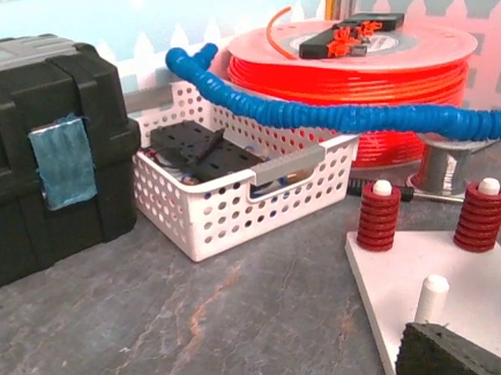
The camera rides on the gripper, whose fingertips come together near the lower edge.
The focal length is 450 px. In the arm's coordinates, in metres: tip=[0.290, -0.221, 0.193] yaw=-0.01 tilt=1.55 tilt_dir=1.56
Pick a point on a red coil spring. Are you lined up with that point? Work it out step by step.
Red coil spring: pixel (481, 215)
Spot straight below the gripper: below the picture
Gap right in the picture ≈ 0.224 m
Gap up in the picture ≈ 0.252 m
Picture right, in the arm's axes = (cos(yaw), sin(yaw)) = (cos(-0.01), sin(-0.01)) = (1.000, -0.010)
Picture up, in the arm's axes = (-sin(yaw), cos(yaw)) = (0.010, 1.000)
Move = gap right × picture right + gap up × picture up = 0.224 × (1.000, -0.010) + 0.252 × (0.010, 1.000) = (0.227, 0.250) m
New position = tip + move = (0.290, -0.221) + (0.227, 0.250) = (0.517, 0.029) m
Length of the move = √(0.227² + 0.250²) = 0.338 m
Lined up (within 0.02 m)? 0.338 ≥ 0.02, so no
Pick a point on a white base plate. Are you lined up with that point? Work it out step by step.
White base plate: pixel (494, 307)
Spot straight below the gripper: below the picture
Gap right in the picture ≈ 0.202 m
Gap up in the picture ≈ 0.185 m
Picture right, in the arm's axes = (cos(yaw), sin(yaw)) = (cos(-0.01), sin(-0.01)) = (1.000, -0.010)
Picture up, in the arm's axes = (-sin(yaw), cos(yaw)) = (0.010, 1.000)
Move = gap right × picture right + gap up × picture up = 0.202 × (1.000, -0.010) + 0.185 × (0.010, 1.000) = (0.204, 0.183) m
New position = tip + move = (0.290, -0.221) + (0.204, 0.183) = (0.494, -0.038) m
Length of the move = √(0.204² + 0.183²) = 0.274 m
Lined up (within 0.02 m)? 0.274 ≥ 0.02, so no
